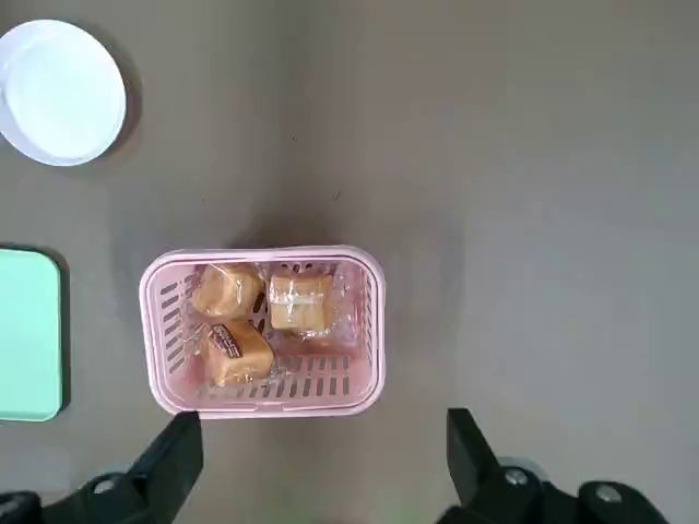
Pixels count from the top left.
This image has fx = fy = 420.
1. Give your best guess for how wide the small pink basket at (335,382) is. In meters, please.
0.275 m
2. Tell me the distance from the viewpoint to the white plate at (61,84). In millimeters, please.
566 mm
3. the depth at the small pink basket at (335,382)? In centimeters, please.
56.4 cm
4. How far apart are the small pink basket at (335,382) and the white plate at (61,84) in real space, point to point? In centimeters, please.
54.5 cm
